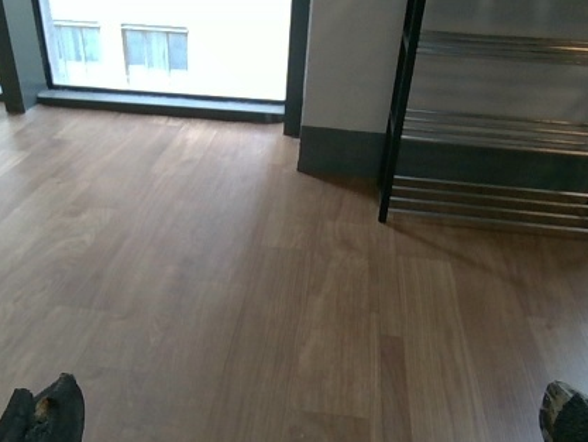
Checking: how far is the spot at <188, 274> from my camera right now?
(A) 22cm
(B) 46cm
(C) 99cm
C
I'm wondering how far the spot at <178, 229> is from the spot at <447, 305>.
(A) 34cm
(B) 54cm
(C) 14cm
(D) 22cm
B
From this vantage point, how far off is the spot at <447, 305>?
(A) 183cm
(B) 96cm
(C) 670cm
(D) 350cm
B
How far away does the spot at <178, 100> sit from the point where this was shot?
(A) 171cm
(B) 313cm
A
